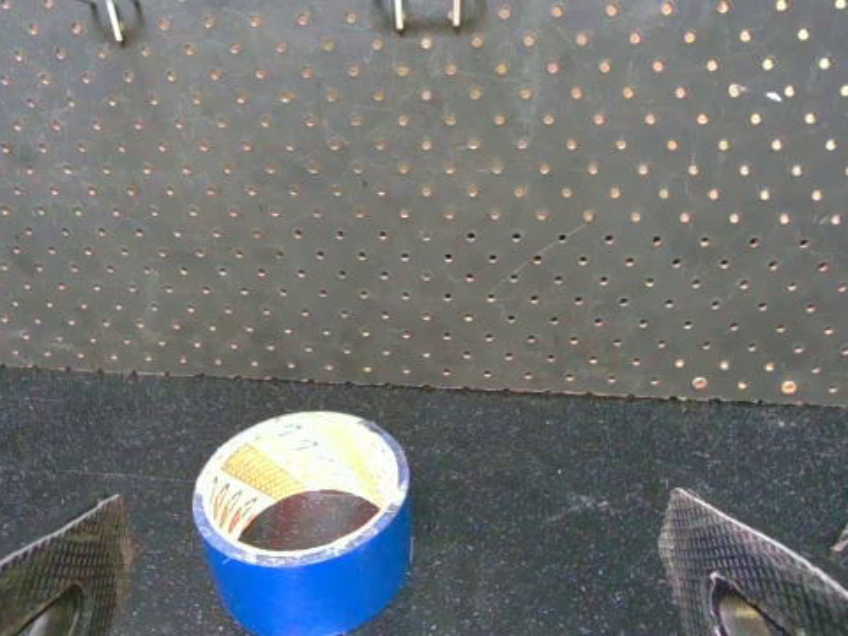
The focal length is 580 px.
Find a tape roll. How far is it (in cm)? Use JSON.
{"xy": [302, 504], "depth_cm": 29.9}
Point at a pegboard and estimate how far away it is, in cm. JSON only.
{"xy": [598, 196], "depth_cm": 31.4}
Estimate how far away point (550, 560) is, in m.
0.265
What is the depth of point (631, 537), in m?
0.274
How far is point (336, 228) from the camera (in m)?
0.344
